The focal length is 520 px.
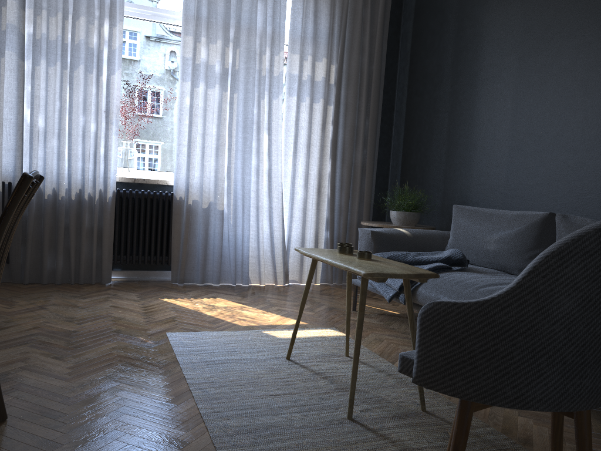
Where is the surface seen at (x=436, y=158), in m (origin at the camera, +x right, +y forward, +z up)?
(1.14, 4.36, 0.63)

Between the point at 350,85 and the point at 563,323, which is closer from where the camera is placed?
the point at 563,323

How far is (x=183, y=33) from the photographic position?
4085 mm

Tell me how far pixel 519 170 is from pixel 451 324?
2626 millimetres

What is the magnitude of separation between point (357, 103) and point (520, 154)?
5.31 ft

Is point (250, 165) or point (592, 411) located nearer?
point (592, 411)

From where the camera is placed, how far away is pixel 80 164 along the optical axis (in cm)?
391

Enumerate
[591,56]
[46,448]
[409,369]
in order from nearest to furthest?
1. [409,369]
2. [46,448]
3. [591,56]

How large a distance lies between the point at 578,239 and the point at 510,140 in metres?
2.70

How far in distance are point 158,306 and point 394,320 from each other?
157 cm

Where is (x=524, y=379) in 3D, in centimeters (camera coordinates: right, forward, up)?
(50, 115, -32)

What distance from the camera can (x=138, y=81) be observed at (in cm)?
411

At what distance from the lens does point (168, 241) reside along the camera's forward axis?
4293 millimetres

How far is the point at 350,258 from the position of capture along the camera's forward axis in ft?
7.21

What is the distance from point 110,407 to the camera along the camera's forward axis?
1854 mm

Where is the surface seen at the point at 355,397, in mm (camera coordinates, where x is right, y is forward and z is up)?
(223, 2091, -656)

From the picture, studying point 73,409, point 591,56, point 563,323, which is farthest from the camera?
point 591,56

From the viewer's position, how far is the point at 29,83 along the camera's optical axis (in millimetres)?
3733

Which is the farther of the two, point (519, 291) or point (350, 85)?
point (350, 85)

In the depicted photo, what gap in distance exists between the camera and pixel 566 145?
3152 mm

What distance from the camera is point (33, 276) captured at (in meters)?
3.87

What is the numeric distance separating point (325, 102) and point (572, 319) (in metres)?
3.68

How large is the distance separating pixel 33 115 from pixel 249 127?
5.21 feet
